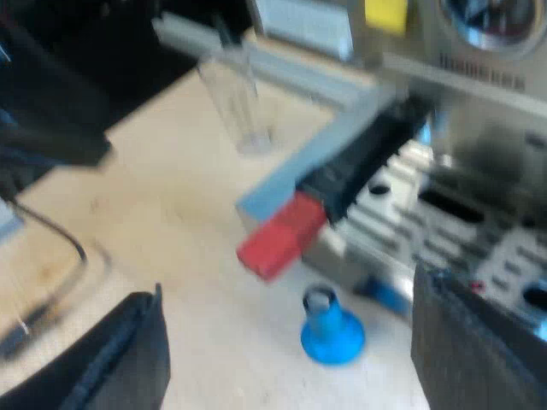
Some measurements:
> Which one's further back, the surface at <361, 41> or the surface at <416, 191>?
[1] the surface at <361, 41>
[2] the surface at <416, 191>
2
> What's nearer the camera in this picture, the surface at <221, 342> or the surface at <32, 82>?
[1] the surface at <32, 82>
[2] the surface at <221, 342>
1
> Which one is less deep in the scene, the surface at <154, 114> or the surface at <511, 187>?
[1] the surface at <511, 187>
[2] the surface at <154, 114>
1
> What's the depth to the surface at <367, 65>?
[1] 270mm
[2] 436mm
1
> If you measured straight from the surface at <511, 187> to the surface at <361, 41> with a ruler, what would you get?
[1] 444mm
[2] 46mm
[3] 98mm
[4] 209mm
4
